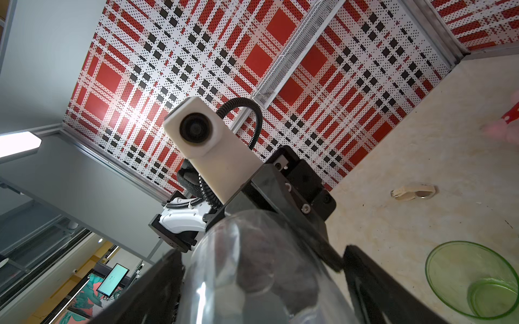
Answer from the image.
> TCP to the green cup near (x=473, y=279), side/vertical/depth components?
Head 32.8 centimeters right, 19.7 centimeters down and 10.7 centimeters forward.
